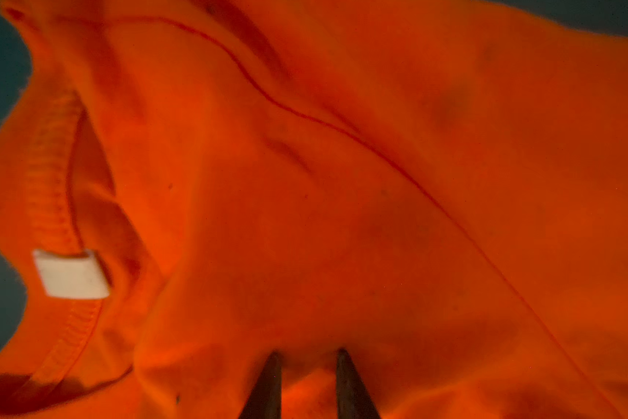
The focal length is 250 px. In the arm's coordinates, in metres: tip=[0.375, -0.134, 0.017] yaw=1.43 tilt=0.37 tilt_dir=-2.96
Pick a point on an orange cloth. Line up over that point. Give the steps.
Orange cloth: pixel (363, 166)
Going straight down, the gripper lands at: (305, 352)
Offset right in the picture ≈ 0.020 m
Offset up in the picture ≈ 0.065 m
Picture right, in the arm's axes = (cos(yaw), sin(yaw)) = (cos(1.43), sin(1.43)) = (0.140, 0.990)
Picture up, in the arm's axes = (-sin(yaw), cos(yaw)) = (-0.990, 0.140)
Move = offset right × picture right + offset up × picture up = 0.020 × (0.140, 0.990) + 0.065 × (-0.990, 0.140) = (-0.062, 0.029) m
Goal = tip + move = (0.375, -0.134) + (-0.062, 0.029) = (0.313, -0.105) m
Length of the move = √((-0.062)² + 0.029²) = 0.068 m
Lined up to begin with (within 0.02 m)? 0.068 ≥ 0.02, so no
